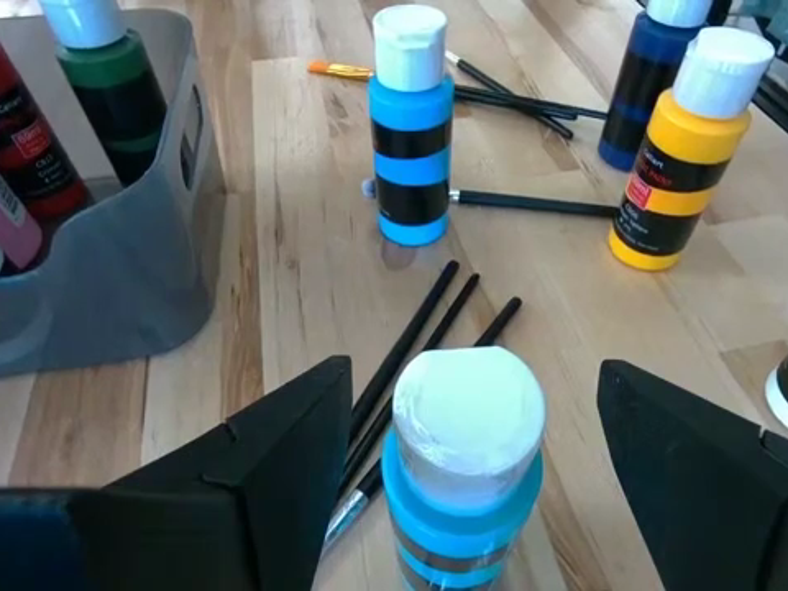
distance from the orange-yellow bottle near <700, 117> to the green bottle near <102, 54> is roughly 23.2 cm
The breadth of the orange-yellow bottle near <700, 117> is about 3.2 cm.
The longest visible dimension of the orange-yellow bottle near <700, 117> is 9.9 cm.
